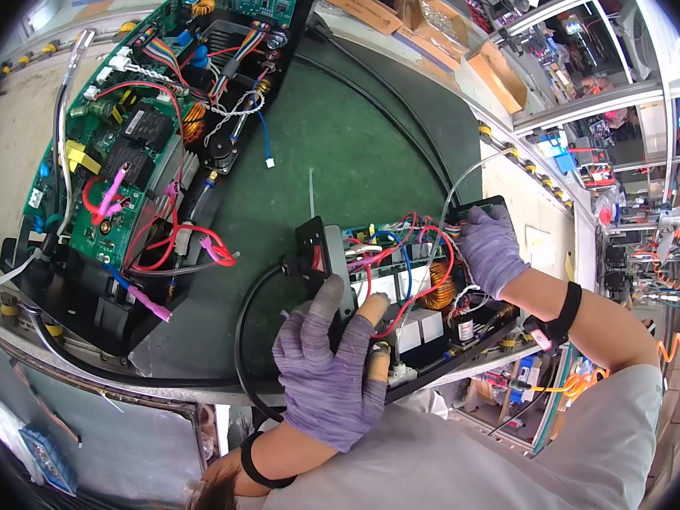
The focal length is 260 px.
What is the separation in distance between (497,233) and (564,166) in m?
1.003

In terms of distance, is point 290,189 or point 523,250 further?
point 523,250

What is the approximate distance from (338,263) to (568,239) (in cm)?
144.7

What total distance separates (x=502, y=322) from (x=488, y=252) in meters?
0.127

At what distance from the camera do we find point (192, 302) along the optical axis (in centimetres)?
27.9

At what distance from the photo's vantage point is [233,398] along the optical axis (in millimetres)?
296

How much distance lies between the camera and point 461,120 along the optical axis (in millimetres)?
473

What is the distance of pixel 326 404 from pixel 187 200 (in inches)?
9.66

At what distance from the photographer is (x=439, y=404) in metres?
0.440

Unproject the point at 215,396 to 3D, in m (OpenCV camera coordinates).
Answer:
(-0.168, 0.191, 0.287)

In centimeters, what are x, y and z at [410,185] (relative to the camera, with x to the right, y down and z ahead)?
(11.4, -11.3, 40.3)

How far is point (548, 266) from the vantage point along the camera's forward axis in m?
0.806

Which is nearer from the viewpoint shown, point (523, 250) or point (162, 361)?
point (162, 361)

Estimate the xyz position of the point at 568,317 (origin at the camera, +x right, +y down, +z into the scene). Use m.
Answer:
(0.266, 0.074, 0.210)

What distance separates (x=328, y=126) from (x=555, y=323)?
1.339ft

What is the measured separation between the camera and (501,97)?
0.550 meters

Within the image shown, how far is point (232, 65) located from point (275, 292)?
0.252 metres

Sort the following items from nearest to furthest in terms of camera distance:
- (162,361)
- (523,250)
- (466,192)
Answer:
(162,361) < (466,192) < (523,250)

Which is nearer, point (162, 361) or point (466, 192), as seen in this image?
point (162, 361)

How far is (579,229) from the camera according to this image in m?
0.938

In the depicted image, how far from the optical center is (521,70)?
76.7cm

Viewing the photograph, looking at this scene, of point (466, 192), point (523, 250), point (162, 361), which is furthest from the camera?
point (523, 250)

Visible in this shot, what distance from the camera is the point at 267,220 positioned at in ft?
1.036
